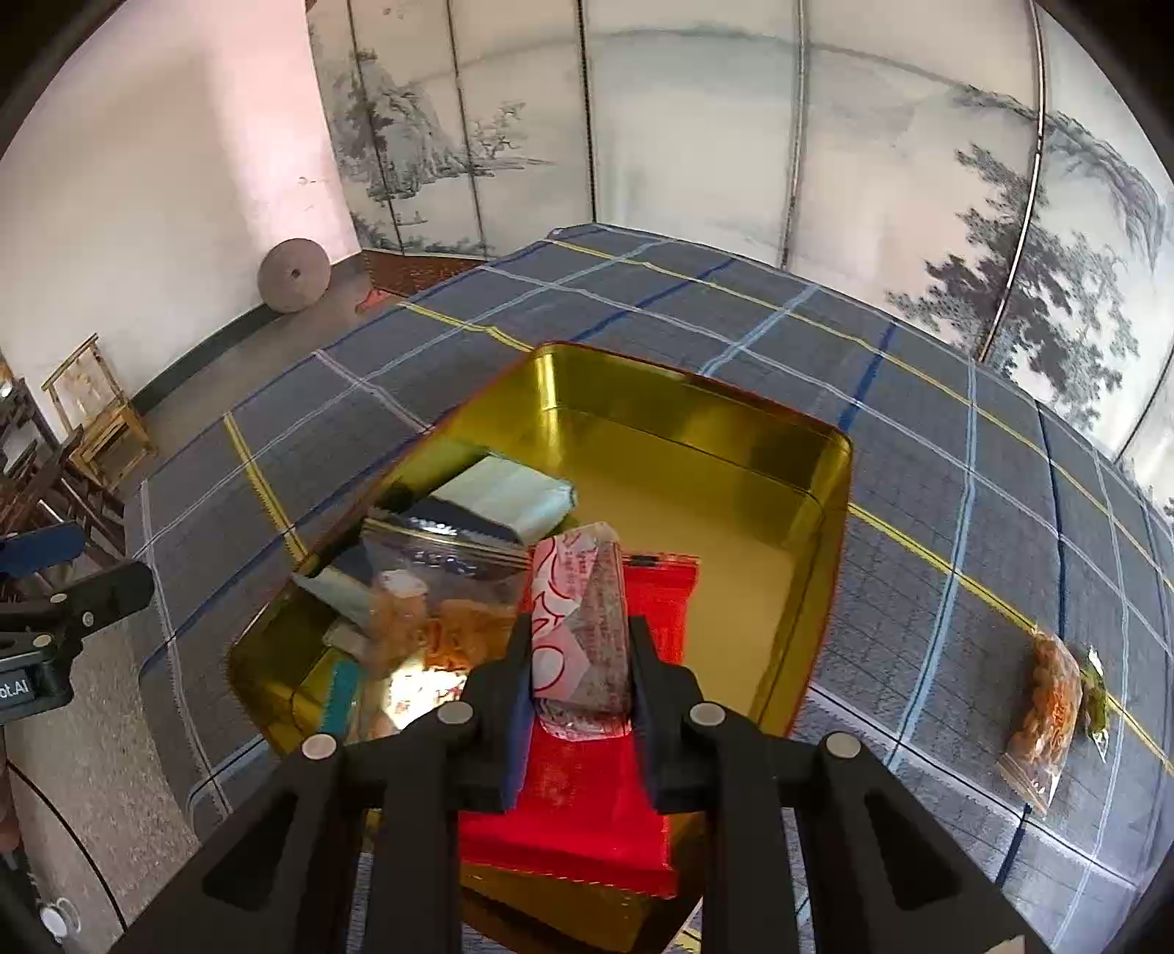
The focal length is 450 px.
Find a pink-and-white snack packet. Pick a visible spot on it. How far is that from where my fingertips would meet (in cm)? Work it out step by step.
Where the fingertips would meet: at (582, 632), depth ≈ 12.9 cm
Pink-and-white snack packet: at (577, 581), depth ≈ 10.8 cm
Ahead = object depth - fingertip depth = 10.8 - 12.9 = -2.1 cm
Right of the fingertips ≈ -0.1 cm
Down from the fingertips ≈ -1.9 cm
Straight-line distance = √(ahead² + right² + down²) = √((-2.1)² + (-0.1)² + (-1.9)²) = 2.8 cm
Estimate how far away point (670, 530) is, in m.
0.21
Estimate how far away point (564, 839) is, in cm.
8.8
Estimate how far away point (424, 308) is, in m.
0.40
